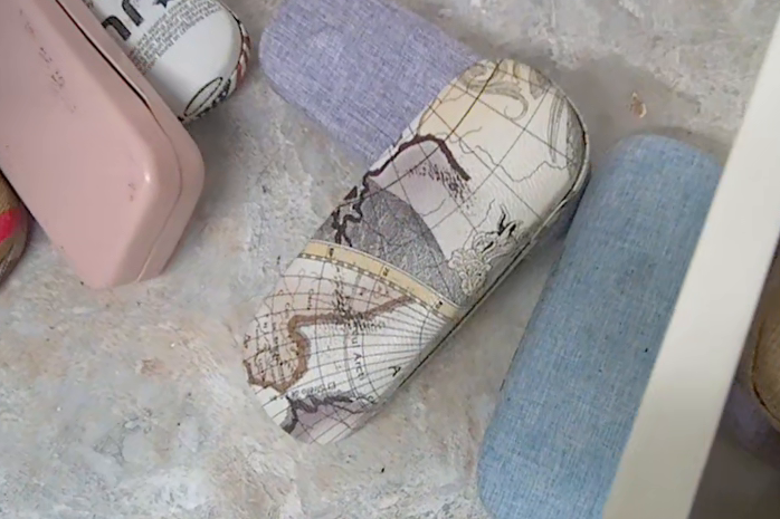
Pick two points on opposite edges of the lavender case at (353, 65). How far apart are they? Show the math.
Physical size ~ 5.9 cm
Edge pixels: (312, 119), (400, 6)
Size in pixels = sqrt((400 - 312)**2 + (119 - 6)**2) = 143 px
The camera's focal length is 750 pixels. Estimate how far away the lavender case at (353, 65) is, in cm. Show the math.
Distance from the camera = focal length * physical size / size in pixels = 750 * 5.9 / 143 = 30.9 cm
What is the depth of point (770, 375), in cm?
23.3
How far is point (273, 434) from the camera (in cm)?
31.1
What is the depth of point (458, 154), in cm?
27.1
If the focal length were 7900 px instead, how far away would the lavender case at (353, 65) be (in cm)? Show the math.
Distance from the camera = focal length * physical size / size in pixels = 7900 * 5.9 / 143 = 325.9 cm
